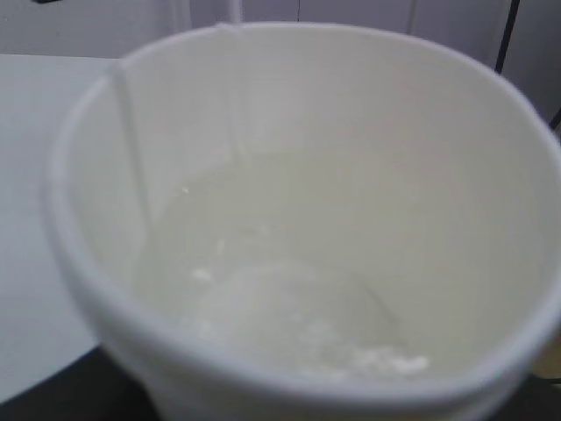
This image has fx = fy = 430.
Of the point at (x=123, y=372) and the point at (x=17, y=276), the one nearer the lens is the point at (x=123, y=372).
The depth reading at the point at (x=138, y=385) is 7.2 cm.
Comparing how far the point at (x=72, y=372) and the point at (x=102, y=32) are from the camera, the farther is the point at (x=102, y=32).
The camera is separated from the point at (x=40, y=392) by 6.9 cm.
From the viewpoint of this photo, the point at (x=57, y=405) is 6.5 cm away.
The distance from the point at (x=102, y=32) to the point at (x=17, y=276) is 52.7 cm.
